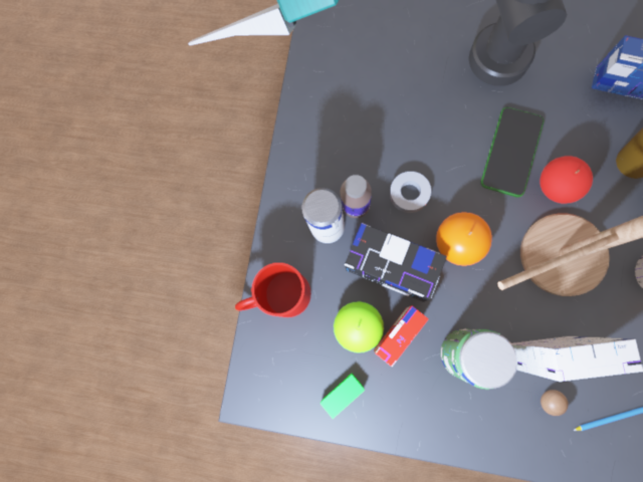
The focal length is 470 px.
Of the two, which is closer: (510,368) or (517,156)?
(510,368)

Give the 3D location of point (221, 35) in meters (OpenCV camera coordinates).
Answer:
(-0.113, -0.231, 0.529)

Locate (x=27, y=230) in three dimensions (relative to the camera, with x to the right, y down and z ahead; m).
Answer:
(-0.915, -0.033, 1.462)

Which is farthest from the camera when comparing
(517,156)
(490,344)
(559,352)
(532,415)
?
(517,156)

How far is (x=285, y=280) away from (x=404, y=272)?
19.2cm

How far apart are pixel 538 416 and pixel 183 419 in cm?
98.4

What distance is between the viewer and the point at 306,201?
24.61 inches

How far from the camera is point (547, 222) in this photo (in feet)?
2.345

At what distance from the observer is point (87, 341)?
1384 mm

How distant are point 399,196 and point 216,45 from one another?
42.51 inches

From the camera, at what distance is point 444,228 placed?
2.238 ft

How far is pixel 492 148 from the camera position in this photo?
2.455 ft

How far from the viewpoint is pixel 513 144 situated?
29.40 inches

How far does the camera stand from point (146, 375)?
135.3 cm

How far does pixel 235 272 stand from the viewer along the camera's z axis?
1.388m

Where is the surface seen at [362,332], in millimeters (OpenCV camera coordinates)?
(57, 128, 655)

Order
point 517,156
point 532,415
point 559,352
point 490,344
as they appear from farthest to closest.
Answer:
point 517,156
point 532,415
point 490,344
point 559,352

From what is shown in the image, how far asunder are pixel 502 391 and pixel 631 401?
17.9 cm

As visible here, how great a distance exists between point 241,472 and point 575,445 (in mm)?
913

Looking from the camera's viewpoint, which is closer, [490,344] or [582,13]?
[490,344]

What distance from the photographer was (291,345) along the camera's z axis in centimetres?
72.4

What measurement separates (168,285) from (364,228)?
0.903 meters

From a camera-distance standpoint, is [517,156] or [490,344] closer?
[490,344]
